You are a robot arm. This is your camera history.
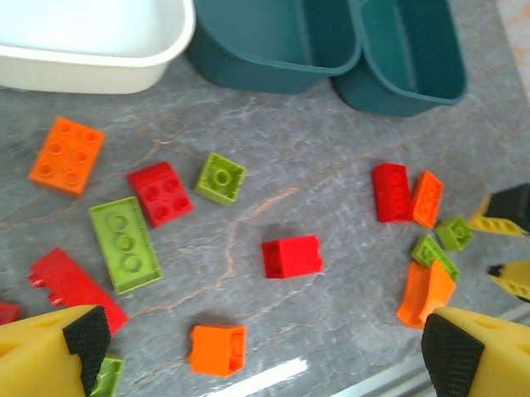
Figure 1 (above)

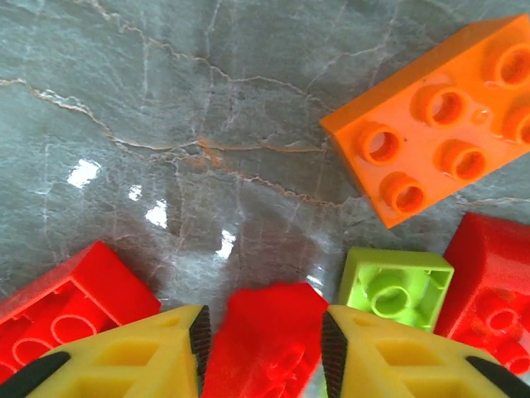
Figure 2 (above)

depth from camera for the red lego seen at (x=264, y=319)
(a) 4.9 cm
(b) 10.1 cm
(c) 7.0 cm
(b)
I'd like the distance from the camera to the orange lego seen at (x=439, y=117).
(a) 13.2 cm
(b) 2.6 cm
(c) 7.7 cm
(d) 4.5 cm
(c)
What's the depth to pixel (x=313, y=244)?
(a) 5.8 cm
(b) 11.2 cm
(b)
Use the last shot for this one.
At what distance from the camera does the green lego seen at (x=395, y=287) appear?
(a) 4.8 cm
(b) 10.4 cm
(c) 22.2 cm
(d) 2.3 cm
(b)
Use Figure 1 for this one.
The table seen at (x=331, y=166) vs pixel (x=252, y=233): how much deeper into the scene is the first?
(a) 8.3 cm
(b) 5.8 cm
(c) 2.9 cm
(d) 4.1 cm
(b)
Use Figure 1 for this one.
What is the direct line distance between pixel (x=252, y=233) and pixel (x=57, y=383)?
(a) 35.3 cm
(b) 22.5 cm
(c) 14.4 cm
(b)
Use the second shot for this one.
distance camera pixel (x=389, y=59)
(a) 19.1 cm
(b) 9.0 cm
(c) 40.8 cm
(b)
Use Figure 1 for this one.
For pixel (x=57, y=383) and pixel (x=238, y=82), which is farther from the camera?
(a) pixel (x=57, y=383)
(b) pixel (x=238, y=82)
(b)
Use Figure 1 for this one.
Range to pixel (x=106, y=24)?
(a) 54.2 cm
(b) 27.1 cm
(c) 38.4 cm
(b)
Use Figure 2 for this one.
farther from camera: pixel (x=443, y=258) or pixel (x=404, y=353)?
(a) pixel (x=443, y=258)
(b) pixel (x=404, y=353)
(a)
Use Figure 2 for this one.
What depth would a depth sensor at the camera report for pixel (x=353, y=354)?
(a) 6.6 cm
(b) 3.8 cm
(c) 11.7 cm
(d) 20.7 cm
(a)
